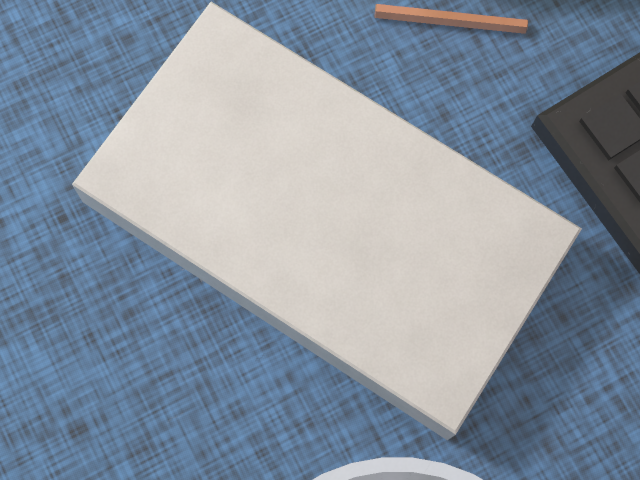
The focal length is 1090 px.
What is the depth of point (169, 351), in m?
0.35
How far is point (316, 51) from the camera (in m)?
0.38
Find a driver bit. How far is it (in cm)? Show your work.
Pixel: (451, 18)
Opposite edges: (375, 10), (527, 26)
Span in the image = √((527 - 375)² + (26 - 10)²) = 153 px
Real span ≈ 5.2 cm
Distance from the camera = focal length × real span / span in the image = 1090 × 5.2 / 153 = 37.0 cm
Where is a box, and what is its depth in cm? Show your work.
Pixel: (328, 218)
Opposite edges: (135, 101), (516, 335)
Span in the image = √((516 - 135)² + (335 - 101)²) = 447 px
Real span ≈ 14.0 cm
Distance from the camera = focal length × real span / span in the image = 1090 × 14.0 / 447 = 34.1 cm
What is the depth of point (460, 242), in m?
0.34
